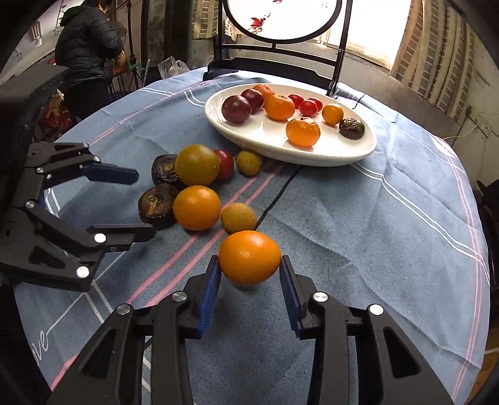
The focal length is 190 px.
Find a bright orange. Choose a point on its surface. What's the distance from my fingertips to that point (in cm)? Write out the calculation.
Where the fingertips would meet: pixel (252, 265), depth ≈ 12.9 cm
Bright orange: pixel (248, 255), depth ≈ 10.3 cm
Forward = object depth - fingertip depth = 10.3 - 12.9 = -2.6 cm
Right of the fingertips ≈ -0.2 cm
Down from the fingertips ≈ -1.3 cm
Distance = sqrt(forward^2 + right^2 + down^2) = sqrt((-2.6)^2 + (-0.2)^2 + (-1.3)^2) = 2.9 cm
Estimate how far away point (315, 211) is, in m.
0.167
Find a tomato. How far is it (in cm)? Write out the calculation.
Pixel: (226, 159)
Edge pixels: (223, 149), (225, 180)
Apparent size = sqrt((225 - 223)^2 + (180 - 149)^2) = 31 px
Actual size ≈ 3.1 cm
Depth = focal length * actual size / apparent size = 190 * 3.1 / 31 = 19.0 cm
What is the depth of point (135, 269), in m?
0.129
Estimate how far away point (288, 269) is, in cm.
9.8
